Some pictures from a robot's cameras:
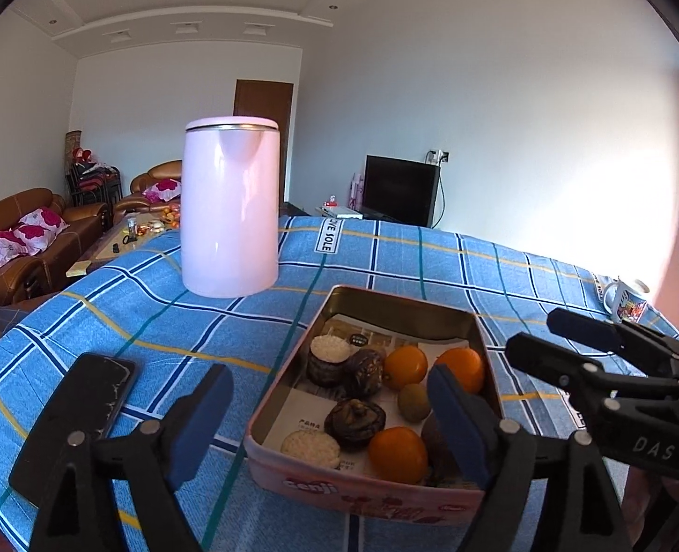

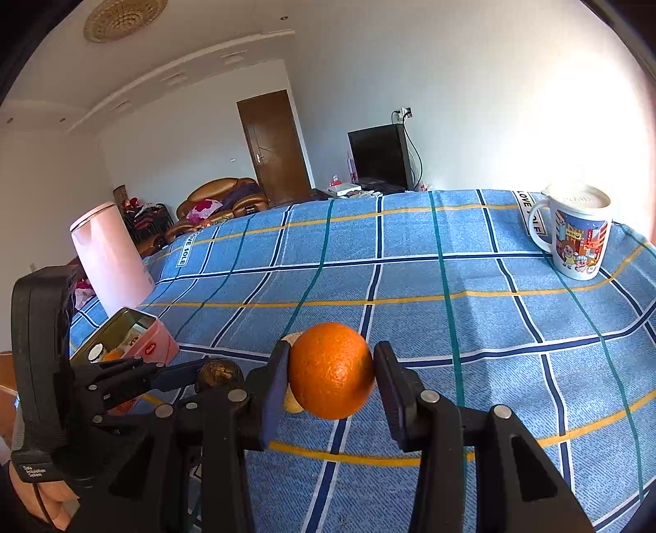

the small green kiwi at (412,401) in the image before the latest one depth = 18.9 centimetres
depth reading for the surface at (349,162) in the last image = 219.8 centimetres
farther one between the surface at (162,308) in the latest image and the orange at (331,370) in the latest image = the surface at (162,308) in the latest image
